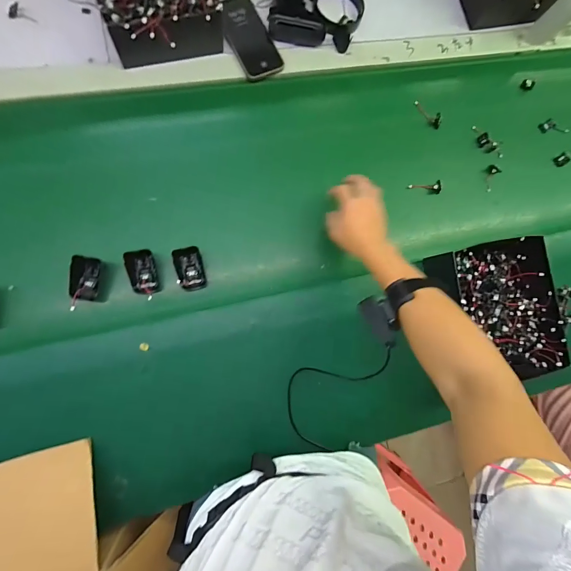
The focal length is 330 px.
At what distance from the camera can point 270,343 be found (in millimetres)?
781

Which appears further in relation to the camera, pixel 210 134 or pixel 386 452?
pixel 386 452

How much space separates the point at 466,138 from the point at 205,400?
826 millimetres

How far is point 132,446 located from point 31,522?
0.197 meters

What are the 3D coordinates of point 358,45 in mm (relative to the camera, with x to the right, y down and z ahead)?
(145, -480, 662)

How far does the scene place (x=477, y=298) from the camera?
56.3 centimetres

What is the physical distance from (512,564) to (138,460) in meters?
0.712

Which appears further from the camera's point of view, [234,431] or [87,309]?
[234,431]

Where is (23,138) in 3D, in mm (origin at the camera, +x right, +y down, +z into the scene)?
(-483, -270, 610)

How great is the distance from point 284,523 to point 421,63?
836mm

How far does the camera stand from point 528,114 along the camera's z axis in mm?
738

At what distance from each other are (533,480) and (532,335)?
458mm

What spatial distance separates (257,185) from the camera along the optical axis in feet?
2.837

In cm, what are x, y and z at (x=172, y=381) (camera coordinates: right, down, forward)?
(-25.7, 21.8, 75.5)

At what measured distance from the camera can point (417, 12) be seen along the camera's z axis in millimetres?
704

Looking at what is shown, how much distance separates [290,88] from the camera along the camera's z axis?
2.569 ft

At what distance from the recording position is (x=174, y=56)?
21.40 inches

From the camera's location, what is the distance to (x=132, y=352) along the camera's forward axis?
0.699 meters

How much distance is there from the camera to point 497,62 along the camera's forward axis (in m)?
0.704

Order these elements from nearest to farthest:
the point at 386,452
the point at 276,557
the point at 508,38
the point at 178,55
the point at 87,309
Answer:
the point at 276,557 < the point at 178,55 < the point at 87,309 < the point at 508,38 < the point at 386,452

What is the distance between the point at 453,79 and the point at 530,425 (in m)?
0.737

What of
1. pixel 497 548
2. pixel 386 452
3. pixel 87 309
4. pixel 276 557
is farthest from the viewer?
pixel 386 452

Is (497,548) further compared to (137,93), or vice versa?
(137,93)
